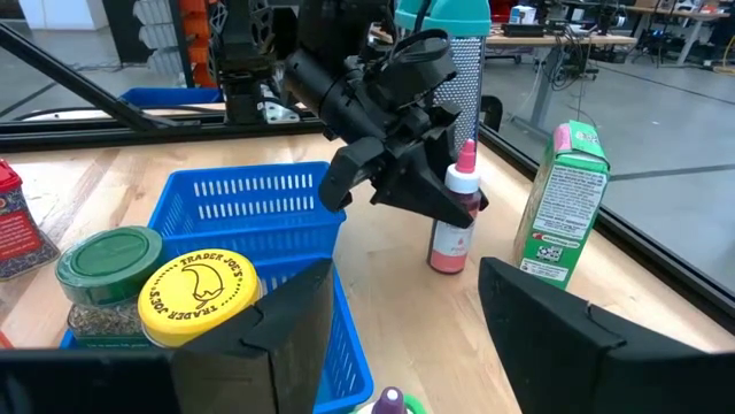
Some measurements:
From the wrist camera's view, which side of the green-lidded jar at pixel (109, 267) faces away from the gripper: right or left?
left
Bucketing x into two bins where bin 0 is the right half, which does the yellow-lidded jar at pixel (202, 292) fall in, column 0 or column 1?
column 1
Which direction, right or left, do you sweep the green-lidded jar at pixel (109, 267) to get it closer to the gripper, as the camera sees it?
right
